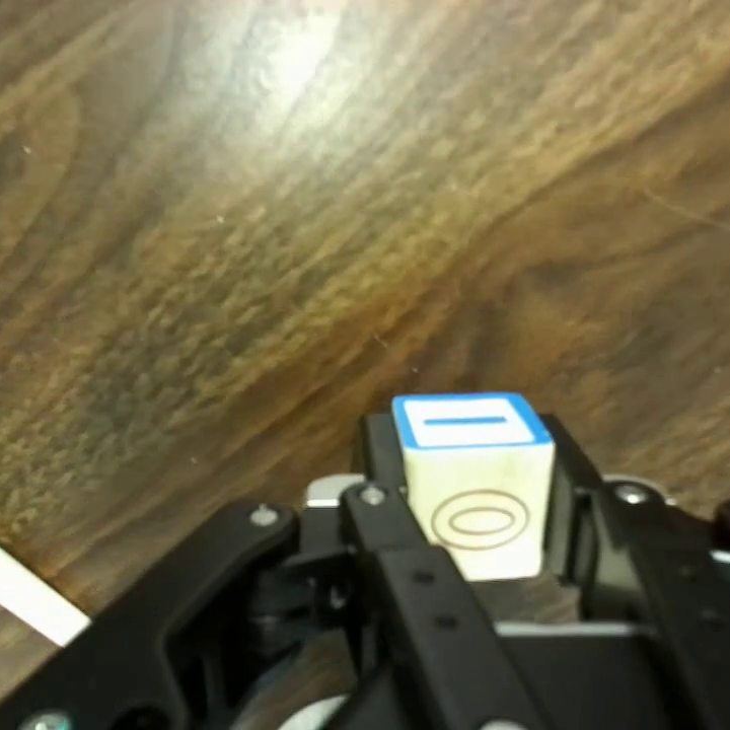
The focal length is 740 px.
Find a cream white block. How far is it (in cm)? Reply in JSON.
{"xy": [479, 507], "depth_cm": 14.6}
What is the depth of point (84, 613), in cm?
19.1
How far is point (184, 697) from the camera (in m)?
0.089
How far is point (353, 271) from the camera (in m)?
0.171
